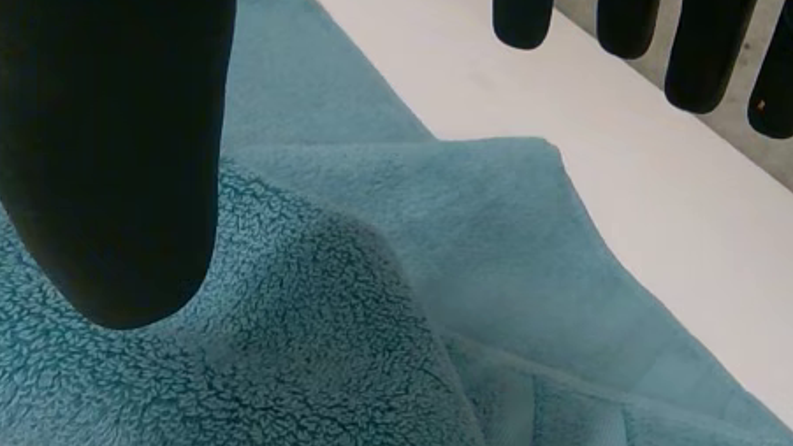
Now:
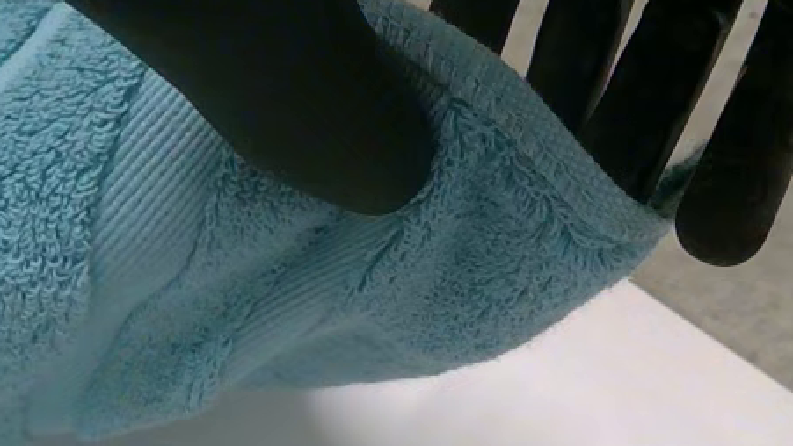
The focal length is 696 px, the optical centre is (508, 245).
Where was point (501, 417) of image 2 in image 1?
[779, 391]
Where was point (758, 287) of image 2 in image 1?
out of view
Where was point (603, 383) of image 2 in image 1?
out of view
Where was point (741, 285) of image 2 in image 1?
out of view
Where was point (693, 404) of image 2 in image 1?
out of view
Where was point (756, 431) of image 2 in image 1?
out of view
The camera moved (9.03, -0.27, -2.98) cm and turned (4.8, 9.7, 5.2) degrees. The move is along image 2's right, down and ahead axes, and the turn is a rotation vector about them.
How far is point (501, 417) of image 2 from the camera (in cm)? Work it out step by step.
Match in image 1: (779, 391)
Lens distortion: small
With the camera's turn undone = (779, 391) rotated by (-4.8, -9.7, -5.2) degrees = (669, 425)
Parallax in x = 669 - 501 = 168 px
Pixels from centre = 669 - 508 = 161 px
Depth = (focal length * move right - pixels from centre * move ahead) / parallax = (696 * 9.03 - 161 * (-2.98)) / 168 = (6284.88 - (-479.78)) / 168 = 6764.66 / 168 = 40.3 cm
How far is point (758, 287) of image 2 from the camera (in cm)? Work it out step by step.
Match in image 1: out of view, so can't triangulate
Estimated depth ≈ 65.4 cm
